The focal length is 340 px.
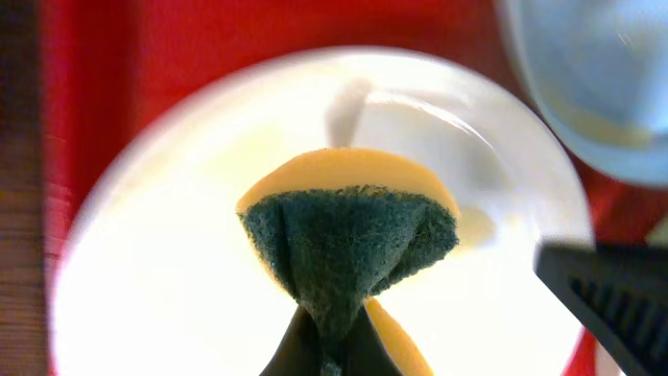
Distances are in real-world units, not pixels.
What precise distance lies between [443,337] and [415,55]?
123mm

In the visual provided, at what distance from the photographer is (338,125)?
0.12 meters

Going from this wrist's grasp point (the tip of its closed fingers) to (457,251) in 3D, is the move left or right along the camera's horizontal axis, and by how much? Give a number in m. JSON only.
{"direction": "right", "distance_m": 0.053}

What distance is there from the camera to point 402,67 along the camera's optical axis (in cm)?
11.8

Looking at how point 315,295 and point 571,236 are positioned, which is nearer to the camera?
point 315,295

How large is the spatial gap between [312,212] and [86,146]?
8.4 cm

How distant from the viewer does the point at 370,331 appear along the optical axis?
6.8 centimetres

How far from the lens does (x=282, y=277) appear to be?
2.98 inches

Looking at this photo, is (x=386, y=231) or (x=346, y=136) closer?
(x=386, y=231)

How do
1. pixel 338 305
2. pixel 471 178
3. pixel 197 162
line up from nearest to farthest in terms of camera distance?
pixel 338 305 < pixel 197 162 < pixel 471 178

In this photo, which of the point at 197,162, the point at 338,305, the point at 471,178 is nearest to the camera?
the point at 338,305

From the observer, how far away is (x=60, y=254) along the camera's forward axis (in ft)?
0.37

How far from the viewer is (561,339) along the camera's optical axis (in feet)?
0.53

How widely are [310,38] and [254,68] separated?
2.1 cm

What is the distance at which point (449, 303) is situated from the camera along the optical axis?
0.15 metres

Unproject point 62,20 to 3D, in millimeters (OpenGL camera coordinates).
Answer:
(-79, 49, -97)

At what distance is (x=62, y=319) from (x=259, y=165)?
0.09 m

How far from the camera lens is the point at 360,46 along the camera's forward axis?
116 millimetres

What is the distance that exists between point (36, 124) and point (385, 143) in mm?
114

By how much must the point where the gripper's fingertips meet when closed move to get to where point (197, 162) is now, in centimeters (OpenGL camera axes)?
(-4.6, 4.3, -1.9)

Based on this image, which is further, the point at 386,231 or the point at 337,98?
the point at 337,98

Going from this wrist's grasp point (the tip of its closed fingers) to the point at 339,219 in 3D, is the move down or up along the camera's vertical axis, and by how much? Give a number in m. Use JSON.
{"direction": "up", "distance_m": 0.027}

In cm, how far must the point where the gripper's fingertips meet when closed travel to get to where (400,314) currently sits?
6.4

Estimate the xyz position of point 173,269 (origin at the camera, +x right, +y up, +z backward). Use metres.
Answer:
(-0.058, -0.029, -0.121)

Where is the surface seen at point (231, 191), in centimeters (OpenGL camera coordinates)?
(-3.7, -0.1, -11.8)

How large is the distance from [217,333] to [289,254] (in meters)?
0.08

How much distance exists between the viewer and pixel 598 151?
14.2 cm
